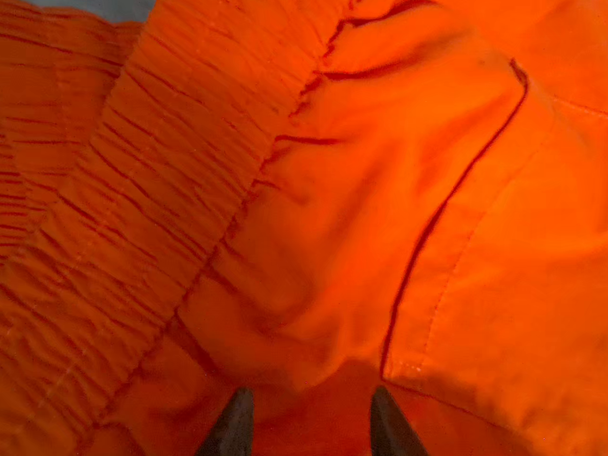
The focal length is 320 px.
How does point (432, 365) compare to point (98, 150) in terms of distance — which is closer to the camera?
point (98, 150)

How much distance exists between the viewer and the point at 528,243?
0.13 m

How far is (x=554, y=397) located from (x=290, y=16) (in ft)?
0.56

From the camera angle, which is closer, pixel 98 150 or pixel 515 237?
pixel 98 150

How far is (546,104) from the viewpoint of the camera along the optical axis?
0.12 m

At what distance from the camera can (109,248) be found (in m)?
0.11

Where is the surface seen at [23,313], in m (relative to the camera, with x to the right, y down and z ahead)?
(-0.085, 0.024, 0.100)

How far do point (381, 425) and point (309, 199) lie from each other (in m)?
0.07

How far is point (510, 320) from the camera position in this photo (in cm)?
12.9

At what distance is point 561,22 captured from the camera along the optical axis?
5.37 inches

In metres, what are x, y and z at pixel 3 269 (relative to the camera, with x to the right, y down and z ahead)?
(-0.091, 0.012, 0.100)

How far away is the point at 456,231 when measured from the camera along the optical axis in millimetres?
127

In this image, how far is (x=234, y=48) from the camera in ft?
0.35

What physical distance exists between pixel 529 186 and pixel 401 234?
0.06 metres

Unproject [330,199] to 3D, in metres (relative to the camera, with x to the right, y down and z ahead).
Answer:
(0.010, -0.010, 0.118)

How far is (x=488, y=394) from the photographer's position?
4.93 inches

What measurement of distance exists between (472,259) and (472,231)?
11 millimetres

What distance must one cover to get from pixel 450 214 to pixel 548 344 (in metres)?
0.07

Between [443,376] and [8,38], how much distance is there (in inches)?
8.11

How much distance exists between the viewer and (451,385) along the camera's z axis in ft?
0.41
